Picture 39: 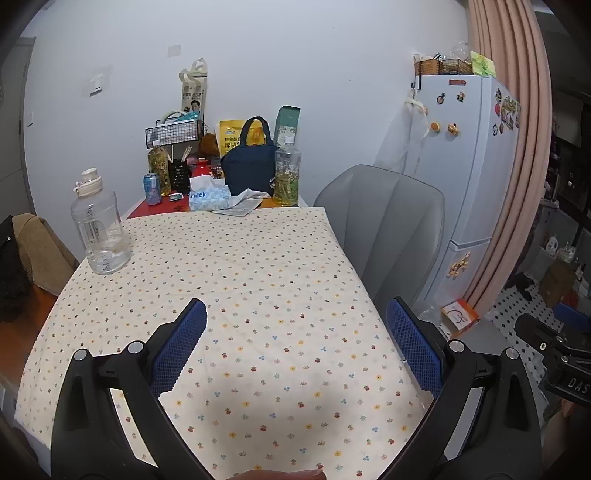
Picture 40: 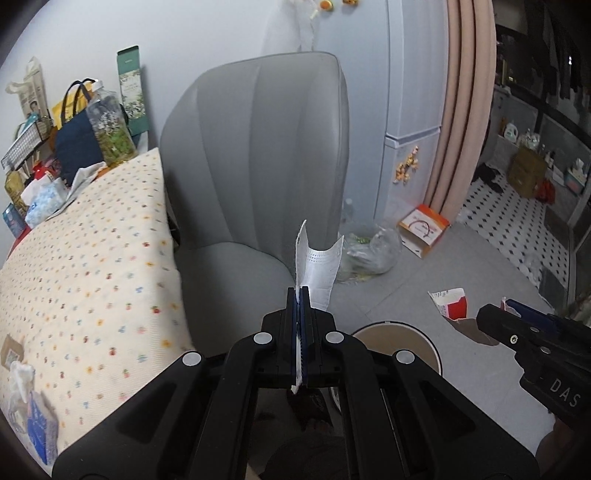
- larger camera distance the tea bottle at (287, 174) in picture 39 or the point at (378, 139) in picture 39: the point at (378, 139) in picture 39
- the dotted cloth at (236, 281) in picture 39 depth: 16.5 inches
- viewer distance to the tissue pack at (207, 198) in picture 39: 26.2 inches
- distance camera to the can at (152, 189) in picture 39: 27.4 inches
